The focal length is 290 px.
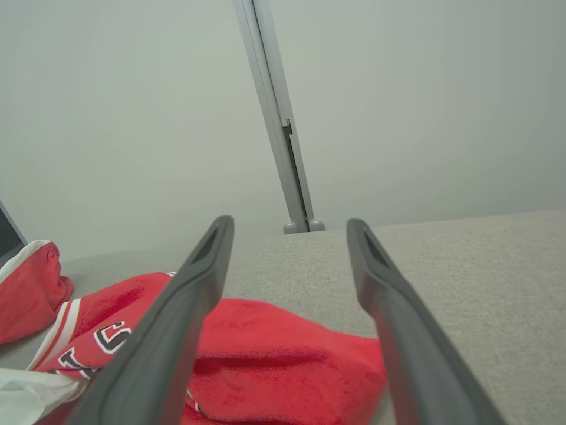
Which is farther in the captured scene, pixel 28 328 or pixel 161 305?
pixel 28 328

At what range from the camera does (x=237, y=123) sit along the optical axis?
67.8 cm

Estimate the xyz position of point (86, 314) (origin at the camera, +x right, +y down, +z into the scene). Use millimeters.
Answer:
(-179, 94, 266)

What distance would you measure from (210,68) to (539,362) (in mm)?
704

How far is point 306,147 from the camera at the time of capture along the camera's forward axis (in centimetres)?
66.8

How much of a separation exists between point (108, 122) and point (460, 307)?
85.5cm

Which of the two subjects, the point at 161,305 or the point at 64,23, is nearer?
the point at 161,305

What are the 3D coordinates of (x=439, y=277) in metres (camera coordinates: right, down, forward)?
(0.159, 0.066, 0.286)

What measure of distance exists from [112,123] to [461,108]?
2.698 feet

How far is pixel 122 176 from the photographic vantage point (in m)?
0.821

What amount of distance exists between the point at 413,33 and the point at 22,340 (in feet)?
2.549

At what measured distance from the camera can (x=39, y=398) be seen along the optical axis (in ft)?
0.595

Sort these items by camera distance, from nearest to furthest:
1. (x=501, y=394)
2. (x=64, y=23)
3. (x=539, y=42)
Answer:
(x=501, y=394) → (x=539, y=42) → (x=64, y=23)

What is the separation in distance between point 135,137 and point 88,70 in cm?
18.8

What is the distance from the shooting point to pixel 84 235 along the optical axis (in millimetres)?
962

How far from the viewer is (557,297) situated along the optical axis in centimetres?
23.1

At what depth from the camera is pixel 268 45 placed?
0.593 m

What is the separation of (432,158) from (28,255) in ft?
2.441

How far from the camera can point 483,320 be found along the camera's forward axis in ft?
0.753

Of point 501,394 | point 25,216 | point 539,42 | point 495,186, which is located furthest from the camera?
point 25,216

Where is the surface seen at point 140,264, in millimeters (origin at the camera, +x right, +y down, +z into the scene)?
(-239, 87, 491)

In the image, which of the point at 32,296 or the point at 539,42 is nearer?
the point at 32,296

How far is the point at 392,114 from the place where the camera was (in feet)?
1.937
